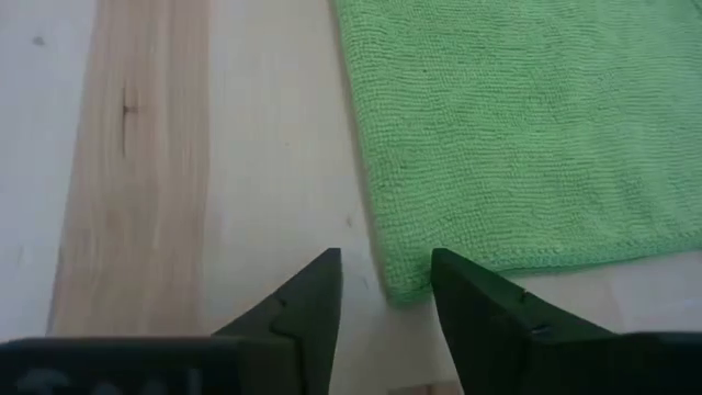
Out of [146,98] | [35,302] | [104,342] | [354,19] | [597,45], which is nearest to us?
[104,342]

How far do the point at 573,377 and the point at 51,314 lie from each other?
0.373 ft

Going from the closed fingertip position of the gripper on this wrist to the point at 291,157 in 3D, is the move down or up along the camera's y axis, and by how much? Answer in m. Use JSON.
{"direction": "up", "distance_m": 0.032}

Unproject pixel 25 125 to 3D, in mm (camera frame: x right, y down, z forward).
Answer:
(-94, -21, 101)

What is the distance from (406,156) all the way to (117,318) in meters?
0.10

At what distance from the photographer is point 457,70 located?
0.445 ft

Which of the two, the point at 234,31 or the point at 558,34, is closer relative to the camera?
the point at 234,31

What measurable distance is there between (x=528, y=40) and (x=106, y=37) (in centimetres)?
15.6

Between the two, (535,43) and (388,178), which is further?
(535,43)

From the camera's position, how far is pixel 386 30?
13.3cm

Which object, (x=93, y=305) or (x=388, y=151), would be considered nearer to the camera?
(x=93, y=305)

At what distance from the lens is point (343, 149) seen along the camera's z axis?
0.387ft

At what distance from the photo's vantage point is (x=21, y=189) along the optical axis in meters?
0.10

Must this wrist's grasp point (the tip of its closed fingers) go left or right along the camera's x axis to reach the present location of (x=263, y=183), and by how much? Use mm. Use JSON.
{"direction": "left", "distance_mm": 38}

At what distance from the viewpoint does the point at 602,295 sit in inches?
4.71

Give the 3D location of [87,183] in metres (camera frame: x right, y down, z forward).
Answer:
(-0.075, -0.004, 0.100)

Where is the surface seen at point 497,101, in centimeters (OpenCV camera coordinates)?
(5.5, -3.7, 13.5)

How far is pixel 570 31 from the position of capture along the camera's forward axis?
153mm

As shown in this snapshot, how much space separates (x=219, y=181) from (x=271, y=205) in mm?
17

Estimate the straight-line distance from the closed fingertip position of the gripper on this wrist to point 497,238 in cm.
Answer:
3.8

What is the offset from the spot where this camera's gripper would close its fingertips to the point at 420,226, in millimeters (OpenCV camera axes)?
(11, -10, 4)

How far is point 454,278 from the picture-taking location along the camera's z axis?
0.286ft

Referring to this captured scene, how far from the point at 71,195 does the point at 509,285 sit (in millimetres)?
116

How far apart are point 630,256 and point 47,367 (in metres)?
0.16

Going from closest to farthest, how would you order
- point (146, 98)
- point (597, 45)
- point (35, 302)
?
point (35, 302) < point (146, 98) < point (597, 45)

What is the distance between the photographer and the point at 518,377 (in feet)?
0.20

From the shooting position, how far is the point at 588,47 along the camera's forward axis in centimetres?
15.2
